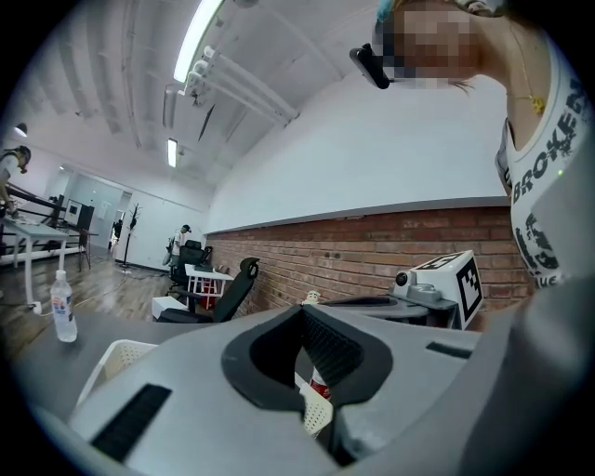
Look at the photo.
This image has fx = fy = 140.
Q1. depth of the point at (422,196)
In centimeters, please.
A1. 45.5 cm

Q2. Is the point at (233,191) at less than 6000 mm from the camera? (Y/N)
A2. Y

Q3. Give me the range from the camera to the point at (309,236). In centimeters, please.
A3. 102.7 cm

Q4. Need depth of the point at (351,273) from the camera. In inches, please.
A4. 29.1 in

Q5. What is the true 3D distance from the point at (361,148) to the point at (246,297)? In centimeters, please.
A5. 169.6 cm

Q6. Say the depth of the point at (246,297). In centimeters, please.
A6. 144.5 cm

